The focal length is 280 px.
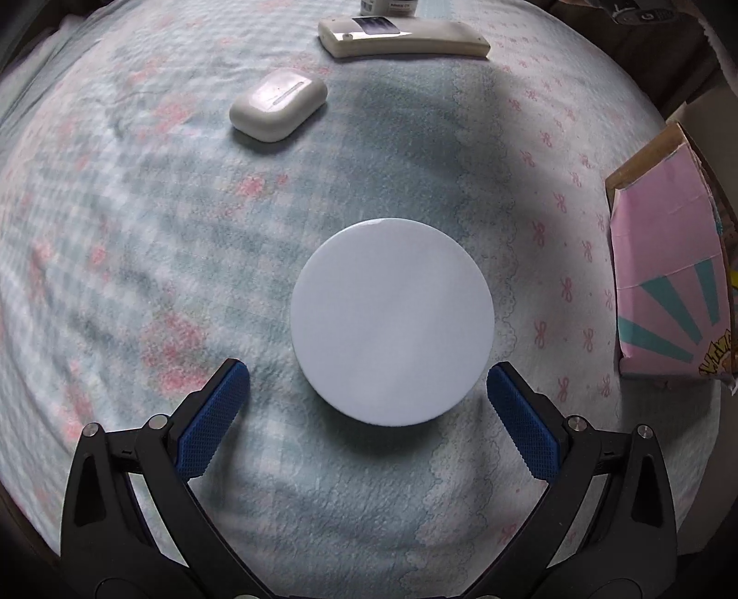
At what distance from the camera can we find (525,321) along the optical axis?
134 mm

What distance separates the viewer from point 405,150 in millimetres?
149

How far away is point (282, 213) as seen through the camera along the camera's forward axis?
129 mm

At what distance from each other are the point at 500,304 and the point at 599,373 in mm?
96

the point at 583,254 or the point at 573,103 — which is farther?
the point at 573,103

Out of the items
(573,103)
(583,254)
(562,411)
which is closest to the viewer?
(562,411)

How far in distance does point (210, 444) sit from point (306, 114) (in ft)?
0.54

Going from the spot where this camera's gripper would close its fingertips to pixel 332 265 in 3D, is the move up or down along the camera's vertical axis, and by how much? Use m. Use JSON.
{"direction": "up", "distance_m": 0.040}

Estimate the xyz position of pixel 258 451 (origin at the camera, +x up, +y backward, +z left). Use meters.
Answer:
(-0.073, -0.099, 0.048)

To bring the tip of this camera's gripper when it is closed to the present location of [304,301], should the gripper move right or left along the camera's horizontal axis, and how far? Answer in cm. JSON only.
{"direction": "left", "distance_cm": 1.9}

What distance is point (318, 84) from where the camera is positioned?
0.14 m

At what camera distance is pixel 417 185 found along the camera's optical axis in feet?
0.47

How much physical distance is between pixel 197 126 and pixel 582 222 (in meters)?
0.27

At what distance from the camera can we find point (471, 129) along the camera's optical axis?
163 mm

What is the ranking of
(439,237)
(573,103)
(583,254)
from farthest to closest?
(573,103) > (583,254) > (439,237)

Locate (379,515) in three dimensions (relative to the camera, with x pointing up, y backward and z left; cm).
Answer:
(-10.7, -9.8, -0.4)

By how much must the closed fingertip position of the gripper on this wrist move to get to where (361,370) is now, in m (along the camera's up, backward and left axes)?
(0.009, 0.050, 0.002)

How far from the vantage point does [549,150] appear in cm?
17.1

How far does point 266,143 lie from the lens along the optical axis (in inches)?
5.43

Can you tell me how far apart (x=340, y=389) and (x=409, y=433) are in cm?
5.5

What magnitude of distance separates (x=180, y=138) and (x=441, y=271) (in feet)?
0.56

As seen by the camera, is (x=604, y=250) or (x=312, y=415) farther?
(x=604, y=250)

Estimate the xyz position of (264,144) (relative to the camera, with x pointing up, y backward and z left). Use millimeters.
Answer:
(76, -138, 58)

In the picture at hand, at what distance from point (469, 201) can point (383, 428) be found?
0.12 m

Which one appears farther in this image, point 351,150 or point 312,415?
point 351,150

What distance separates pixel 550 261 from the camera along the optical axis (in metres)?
0.15

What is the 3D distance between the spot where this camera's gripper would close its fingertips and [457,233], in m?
0.07
